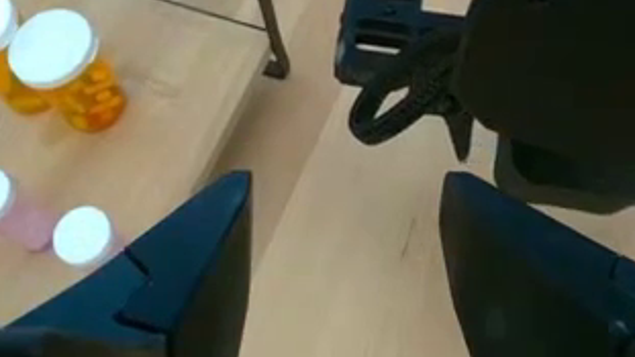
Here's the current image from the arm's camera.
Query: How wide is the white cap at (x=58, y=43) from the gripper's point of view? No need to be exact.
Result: Approx. 5 centimeters
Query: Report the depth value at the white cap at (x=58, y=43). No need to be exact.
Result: Approx. 34 centimeters
